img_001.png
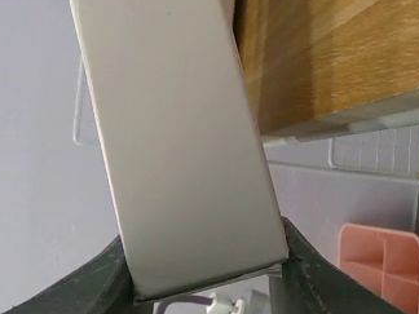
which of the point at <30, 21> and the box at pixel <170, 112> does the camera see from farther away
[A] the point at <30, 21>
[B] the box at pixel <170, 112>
[A]
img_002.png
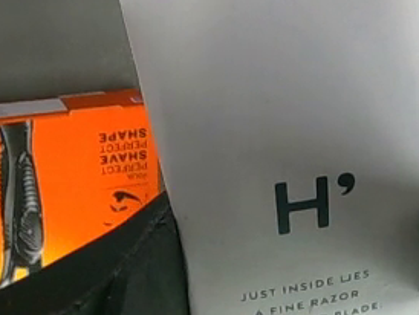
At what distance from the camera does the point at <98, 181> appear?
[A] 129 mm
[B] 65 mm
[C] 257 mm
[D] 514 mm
[C]
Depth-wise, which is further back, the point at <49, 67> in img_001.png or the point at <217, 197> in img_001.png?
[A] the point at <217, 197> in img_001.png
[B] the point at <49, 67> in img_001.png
[B]
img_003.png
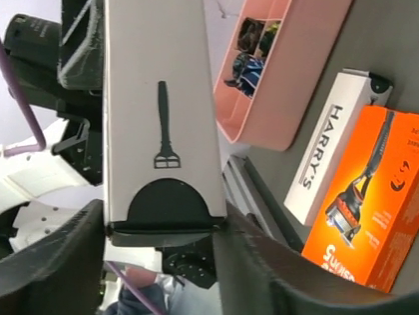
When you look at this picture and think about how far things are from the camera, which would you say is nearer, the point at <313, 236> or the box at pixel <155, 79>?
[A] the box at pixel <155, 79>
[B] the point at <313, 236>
[A]
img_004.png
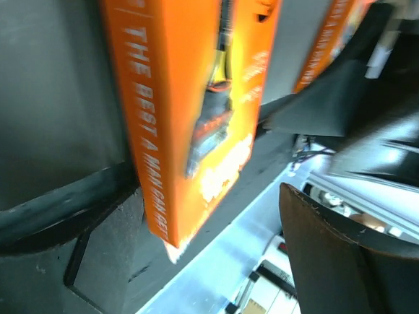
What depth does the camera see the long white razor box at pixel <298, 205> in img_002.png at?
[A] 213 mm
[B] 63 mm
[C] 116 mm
[C]
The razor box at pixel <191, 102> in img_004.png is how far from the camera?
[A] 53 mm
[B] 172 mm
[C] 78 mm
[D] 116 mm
[D]
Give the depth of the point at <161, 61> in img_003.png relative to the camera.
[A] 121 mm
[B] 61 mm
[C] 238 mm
[A]
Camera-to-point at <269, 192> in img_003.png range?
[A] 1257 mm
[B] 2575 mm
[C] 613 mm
[C]
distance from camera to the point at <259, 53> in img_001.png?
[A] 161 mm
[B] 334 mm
[A]
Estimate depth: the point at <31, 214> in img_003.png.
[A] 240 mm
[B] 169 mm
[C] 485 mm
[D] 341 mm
[C]
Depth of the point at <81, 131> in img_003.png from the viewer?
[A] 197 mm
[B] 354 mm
[B]
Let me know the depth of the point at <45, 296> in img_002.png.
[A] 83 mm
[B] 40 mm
[A]
